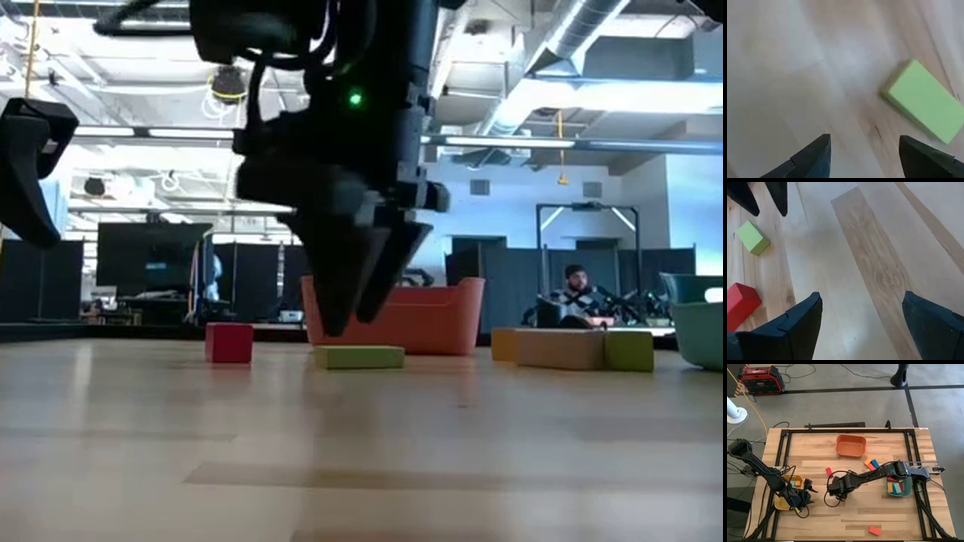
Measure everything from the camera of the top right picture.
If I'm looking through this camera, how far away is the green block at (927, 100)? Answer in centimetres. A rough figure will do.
The depth is 14 cm.
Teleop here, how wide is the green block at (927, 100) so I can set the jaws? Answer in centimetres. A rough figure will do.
3 cm or so.
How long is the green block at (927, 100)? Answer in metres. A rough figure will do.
0.07 m end to end.
